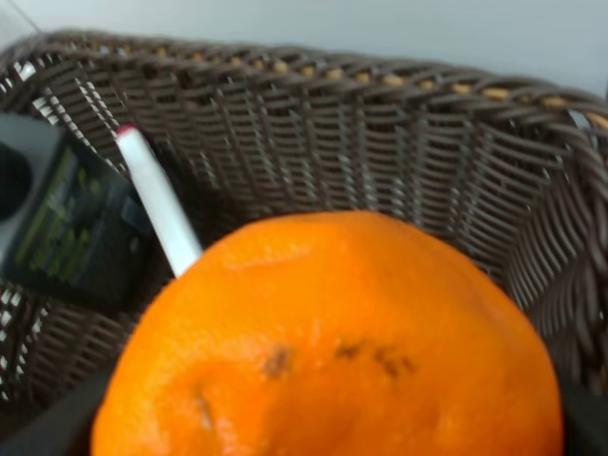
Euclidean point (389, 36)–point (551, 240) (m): 0.121
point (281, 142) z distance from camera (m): 0.252
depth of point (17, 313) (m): 0.304
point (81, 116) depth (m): 0.298
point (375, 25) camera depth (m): 0.263
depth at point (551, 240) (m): 0.205
